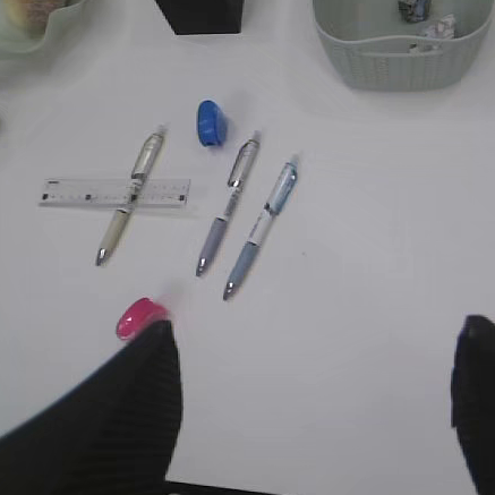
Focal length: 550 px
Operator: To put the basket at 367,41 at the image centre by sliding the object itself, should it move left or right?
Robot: left
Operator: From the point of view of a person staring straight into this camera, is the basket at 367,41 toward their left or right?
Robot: left
